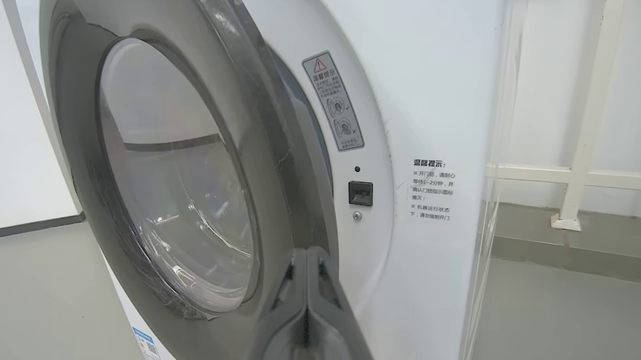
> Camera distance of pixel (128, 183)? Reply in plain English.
Along the camera's viewing axis, pixel (128, 183) is 47.2 cm out.
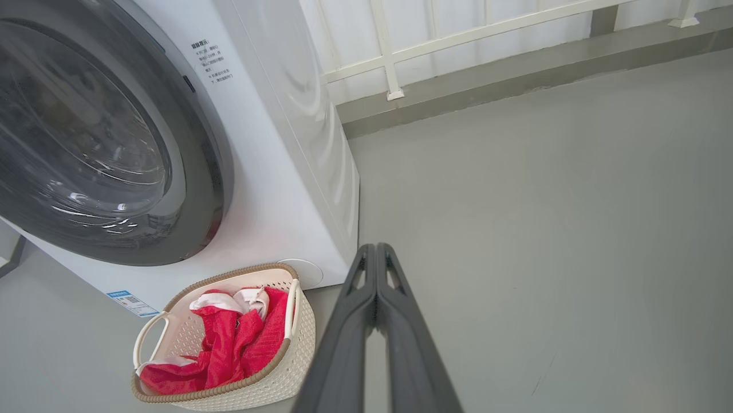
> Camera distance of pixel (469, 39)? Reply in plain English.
Along the camera's viewing axis, pixel (469, 39) is 110.4 cm out.
